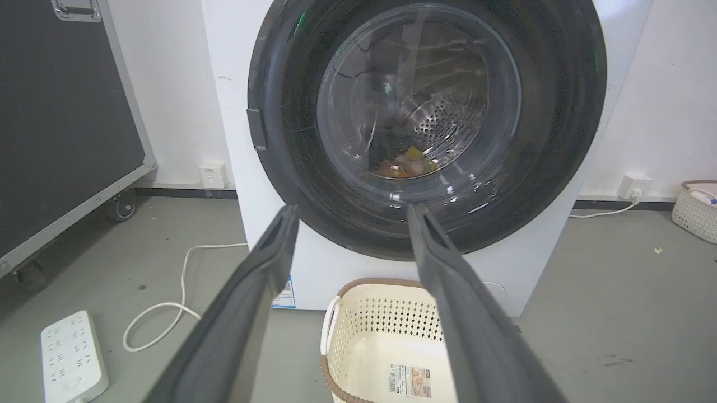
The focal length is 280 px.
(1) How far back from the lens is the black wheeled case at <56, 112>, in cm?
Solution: Approx. 70.0 cm.
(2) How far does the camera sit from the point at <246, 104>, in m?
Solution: Approx. 0.419 m.
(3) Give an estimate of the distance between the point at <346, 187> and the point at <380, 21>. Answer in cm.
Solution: Approx. 25.9 cm.
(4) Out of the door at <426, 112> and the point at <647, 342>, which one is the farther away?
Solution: The point at <647, 342>.
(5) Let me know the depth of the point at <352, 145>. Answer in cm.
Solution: Approx. 47.8 cm.
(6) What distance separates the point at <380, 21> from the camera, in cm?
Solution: Approx. 36.9 cm.
